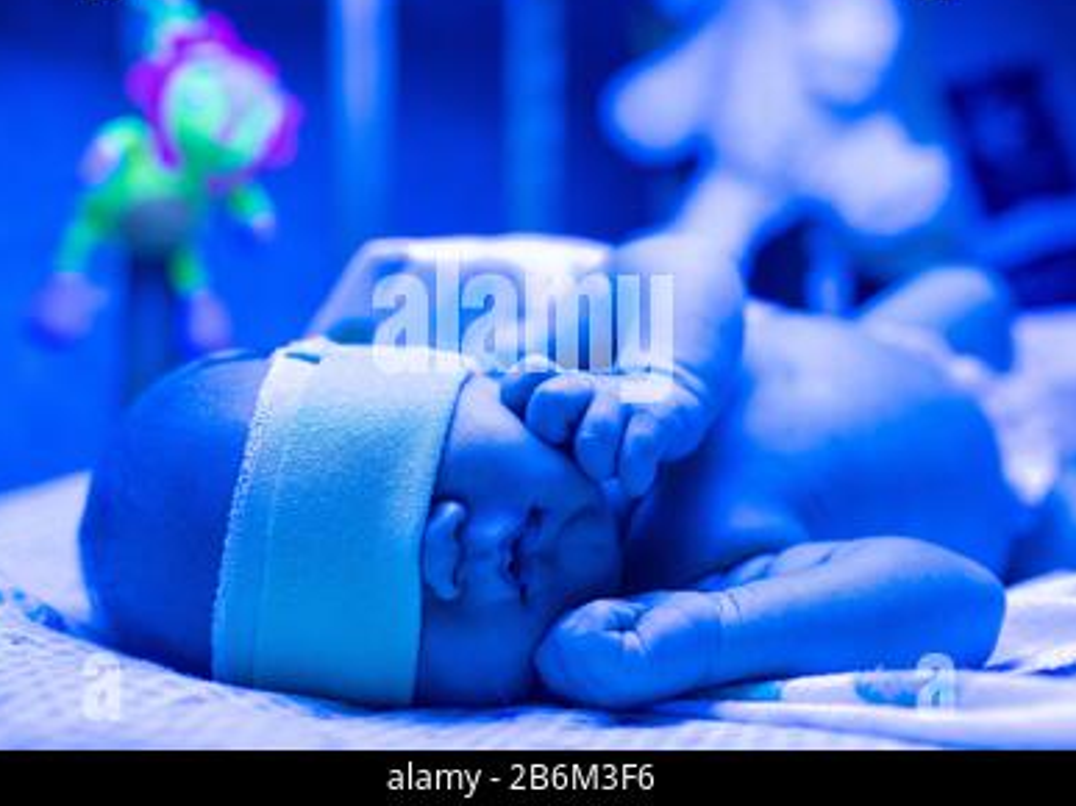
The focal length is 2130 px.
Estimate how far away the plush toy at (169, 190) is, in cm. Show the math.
Opposite edges: (187, 7), (75, 342)
True size ~ 12.0 cm
Apparent size = sqrt((187 - 75)**2 + (342 - 7)**2) = 353 px
Distance from the camera = focal length * true size / apparent size = 2130 * 12.0 / 353 = 72.4 cm
